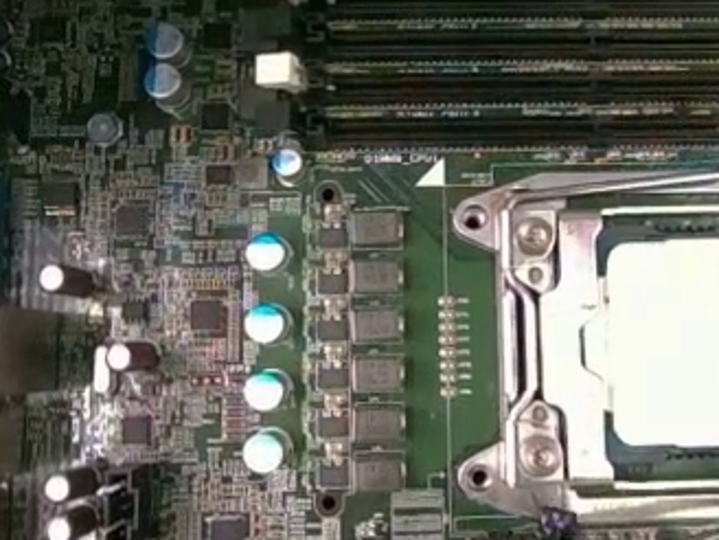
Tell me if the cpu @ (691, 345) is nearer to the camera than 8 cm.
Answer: no
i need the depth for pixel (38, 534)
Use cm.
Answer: It's roughly 19.3 cm from the lens.
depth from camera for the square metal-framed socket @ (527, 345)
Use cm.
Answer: Depth: 18.5 cm.
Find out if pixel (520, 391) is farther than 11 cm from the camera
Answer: yes
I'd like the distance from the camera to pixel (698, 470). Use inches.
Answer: About 7.1 in from the camera.
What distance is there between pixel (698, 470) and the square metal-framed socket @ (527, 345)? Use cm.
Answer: 4.5 cm
